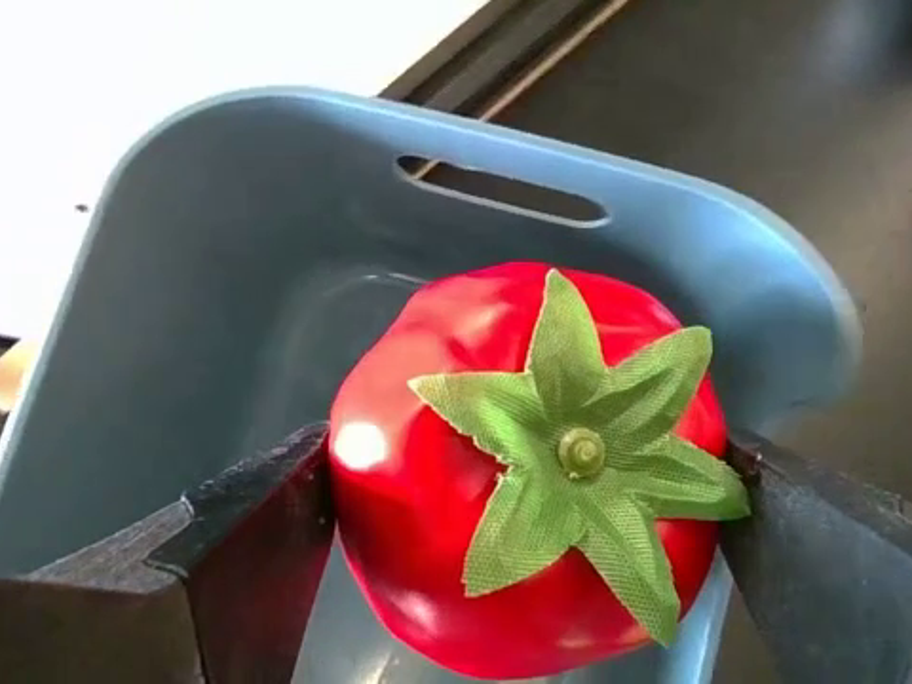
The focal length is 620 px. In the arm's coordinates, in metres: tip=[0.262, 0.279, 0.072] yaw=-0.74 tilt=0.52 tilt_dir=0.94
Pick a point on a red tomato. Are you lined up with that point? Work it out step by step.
Red tomato: pixel (415, 477)
Where the gripper would land: (528, 454)
Error right in the image ≈ -0.016 m
Error up in the image ≈ -0.003 m
Image right, in the arm's axes = (cos(yaw), sin(yaw)) = (cos(-0.74), sin(-0.74)) = (0.738, -0.674)
Image up, in the arm's axes = (-sin(yaw), cos(yaw)) = (0.674, 0.738)
Move = error right · image right + error up · image up = -0.016 · (0.738, -0.674) + (-0.003) · (0.674, 0.738) = (-0.014, 0.009) m
Goal = tip + move = (0.262, 0.279) + (-0.014, 0.009) = (0.248, 0.288) m
Distance to move = √((-0.014)² + 0.009²) = 0.017 m
Lined up (within 0.02 m)? 0.017 < 0.02, so yes
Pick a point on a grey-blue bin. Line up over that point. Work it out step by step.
Grey-blue bin: pixel (266, 244)
Where the gripper would land: (528, 454)
Error right in the image ≈ -0.066 m
Error up in the image ≈ 0.054 m
Image right, in the arm's axes = (cos(yaw), sin(yaw)) = (cos(-0.74), sin(-0.74)) = (0.738, -0.674)
Image up, in the arm's axes = (-sin(yaw), cos(yaw)) = (0.674, 0.738)
Move = error right · image right + error up · image up = -0.066 · (0.738, -0.674) + 0.054 · (0.674, 0.738) = (-0.012, 0.084) m
Goal = tip + move = (0.262, 0.279) + (-0.012, 0.084) = (0.250, 0.363) m
Distance to move = √((-0.012)² + 0.084²) = 0.085 m
Lined up already (within 0.02 m)? 0.085 ≥ 0.02, so no
